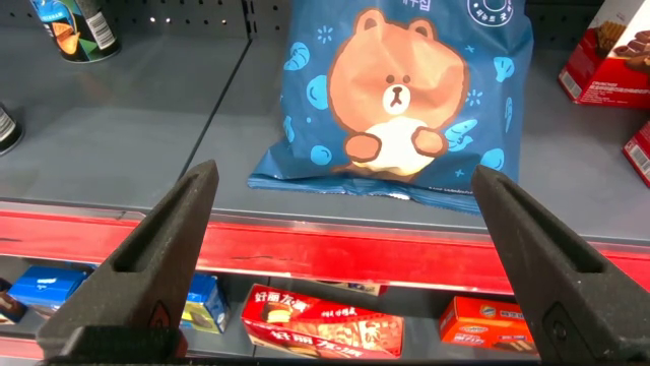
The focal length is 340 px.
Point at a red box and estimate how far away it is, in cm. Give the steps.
Position in the image: (306, 325)
Edges: (242, 311), (401, 347)
Size in pixels = sqrt((401 - 242)^2 + (347 - 311)^2) = 163 px
True size: about 21.9 cm
Depth = focal length * true size / size in pixels = 340 * 21.9 / 163 = 45.7 cm
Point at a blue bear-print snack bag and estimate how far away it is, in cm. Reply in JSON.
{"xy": [407, 67], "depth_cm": 17.2}
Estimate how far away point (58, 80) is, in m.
0.346
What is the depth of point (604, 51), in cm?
26.5
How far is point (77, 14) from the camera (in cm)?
34.8
